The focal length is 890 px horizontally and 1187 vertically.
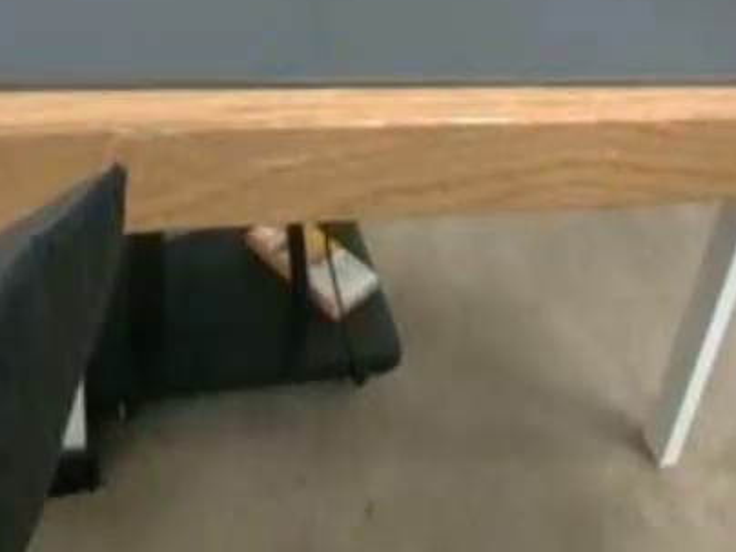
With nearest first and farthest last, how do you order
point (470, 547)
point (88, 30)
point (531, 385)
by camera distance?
point (88, 30) < point (470, 547) < point (531, 385)

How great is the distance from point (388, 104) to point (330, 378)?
1048mm

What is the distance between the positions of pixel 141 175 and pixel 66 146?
0.020m

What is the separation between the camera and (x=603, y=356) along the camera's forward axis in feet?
4.827

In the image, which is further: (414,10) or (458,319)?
(458,319)

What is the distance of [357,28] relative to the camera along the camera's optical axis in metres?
0.267

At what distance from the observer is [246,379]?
1.245 meters

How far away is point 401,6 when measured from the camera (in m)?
0.280

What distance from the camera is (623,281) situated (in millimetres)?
1620

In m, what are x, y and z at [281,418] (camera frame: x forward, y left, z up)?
(1.267, 0.121, -0.149)

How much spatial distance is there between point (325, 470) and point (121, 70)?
1.009 metres

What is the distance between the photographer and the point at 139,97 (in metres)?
0.233

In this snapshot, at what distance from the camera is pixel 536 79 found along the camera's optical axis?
26.3 centimetres

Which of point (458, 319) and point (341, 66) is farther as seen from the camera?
point (458, 319)

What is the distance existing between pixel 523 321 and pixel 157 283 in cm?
60.4

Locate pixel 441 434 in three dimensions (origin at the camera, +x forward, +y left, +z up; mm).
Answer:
(1290, -107, -170)

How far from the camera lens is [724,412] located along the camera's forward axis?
1413mm

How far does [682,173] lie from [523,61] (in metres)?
0.061

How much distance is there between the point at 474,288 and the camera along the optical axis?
60.64 inches

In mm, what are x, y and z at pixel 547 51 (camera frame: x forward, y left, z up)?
(275, -56, 53)

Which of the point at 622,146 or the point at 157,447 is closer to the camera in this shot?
the point at 622,146

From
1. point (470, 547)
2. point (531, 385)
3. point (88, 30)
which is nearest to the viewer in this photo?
point (88, 30)

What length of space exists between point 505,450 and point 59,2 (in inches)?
43.28
